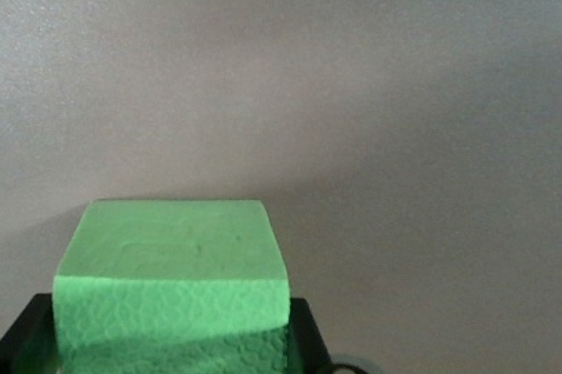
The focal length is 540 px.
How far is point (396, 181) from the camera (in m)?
0.189
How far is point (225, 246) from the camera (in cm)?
15.3
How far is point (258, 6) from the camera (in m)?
0.176
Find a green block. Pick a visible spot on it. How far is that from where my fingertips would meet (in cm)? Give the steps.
Where the fingertips would meet: pixel (169, 336), depth ~ 16.4 cm
Green block: pixel (173, 300), depth ~ 13.3 cm
Forward = object depth - fingertip depth = 13.3 - 16.4 = -3.1 cm
Right of the fingertips ~ 0.3 cm
Down from the fingertips ~ -2.1 cm
Straight-line distance = sqrt(forward**2 + right**2 + down**2) = sqrt((-3.1)**2 + 0.3**2 + (-2.1)**2) = 3.8 cm
